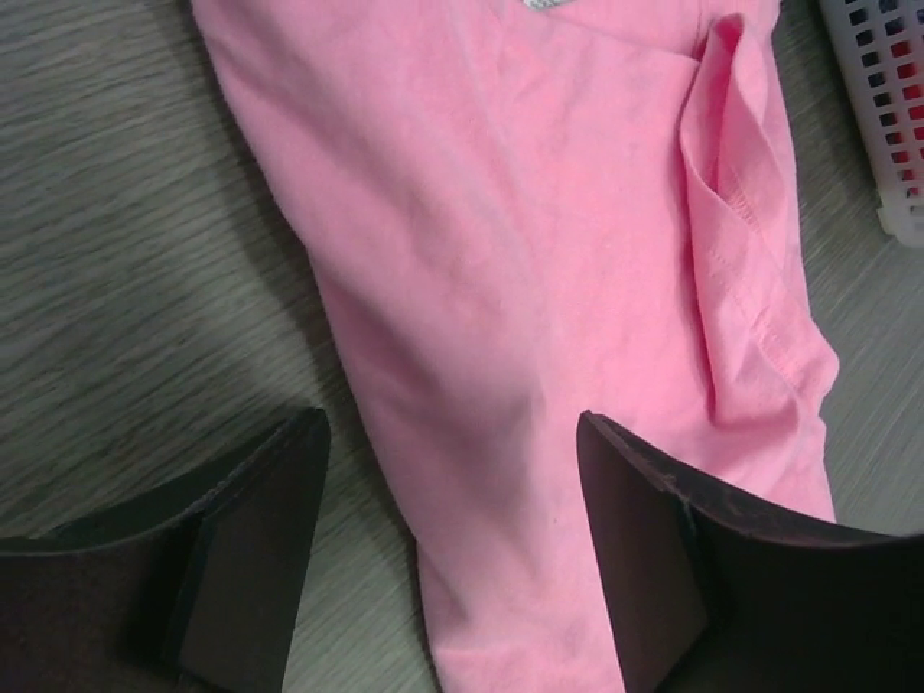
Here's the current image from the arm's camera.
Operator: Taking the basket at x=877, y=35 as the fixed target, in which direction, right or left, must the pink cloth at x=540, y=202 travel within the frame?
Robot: right
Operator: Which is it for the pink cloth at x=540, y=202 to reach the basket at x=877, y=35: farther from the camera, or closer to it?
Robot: farther
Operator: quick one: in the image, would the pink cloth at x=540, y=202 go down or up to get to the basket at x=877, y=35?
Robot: up
